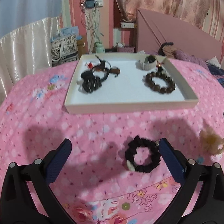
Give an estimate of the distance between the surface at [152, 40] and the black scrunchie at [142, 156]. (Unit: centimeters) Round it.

120 centimeters.

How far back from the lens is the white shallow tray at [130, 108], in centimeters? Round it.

22 centimeters.

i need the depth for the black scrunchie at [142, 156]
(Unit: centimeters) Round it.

17 centimeters.

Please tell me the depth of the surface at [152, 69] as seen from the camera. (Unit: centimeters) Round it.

34 centimeters.

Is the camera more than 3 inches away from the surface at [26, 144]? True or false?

True.

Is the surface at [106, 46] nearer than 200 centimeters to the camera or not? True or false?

True.

